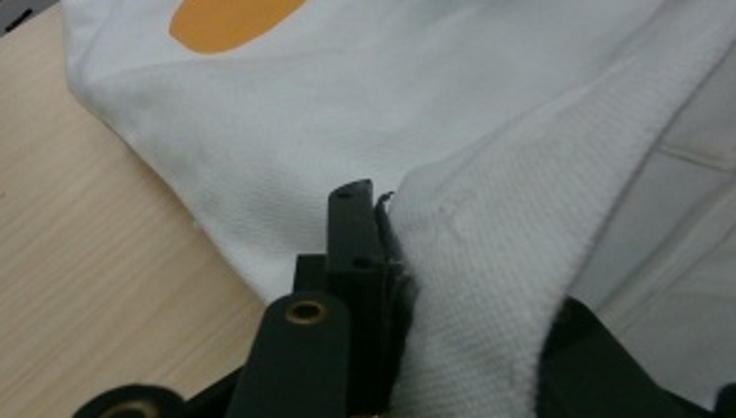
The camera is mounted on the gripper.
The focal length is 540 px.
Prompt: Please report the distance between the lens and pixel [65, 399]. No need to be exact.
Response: The depth at pixel [65, 399] is 20 cm.

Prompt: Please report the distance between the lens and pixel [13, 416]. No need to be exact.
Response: The depth at pixel [13, 416] is 20 cm.

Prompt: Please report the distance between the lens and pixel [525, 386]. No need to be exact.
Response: The depth at pixel [525, 386] is 7 cm.

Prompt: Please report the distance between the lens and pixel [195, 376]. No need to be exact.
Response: The depth at pixel [195, 376] is 20 cm.

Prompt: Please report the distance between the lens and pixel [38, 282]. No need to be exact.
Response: The depth at pixel [38, 282] is 25 cm.

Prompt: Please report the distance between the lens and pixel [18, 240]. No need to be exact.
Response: The depth at pixel [18, 240] is 27 cm.

